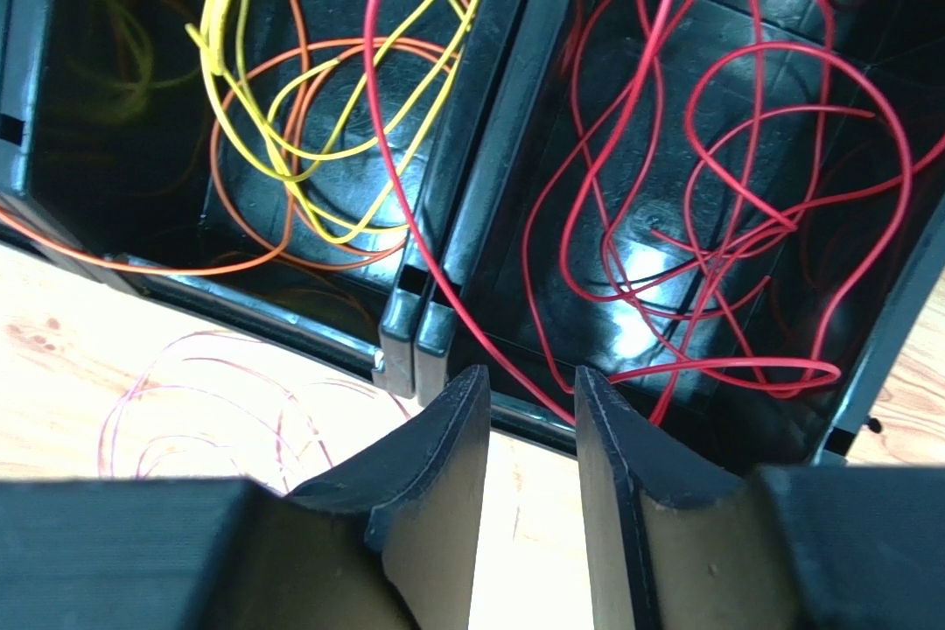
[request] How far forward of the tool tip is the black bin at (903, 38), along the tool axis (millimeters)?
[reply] 96 millimeters
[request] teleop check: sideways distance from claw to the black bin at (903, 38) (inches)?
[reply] Right: 4.6 inches
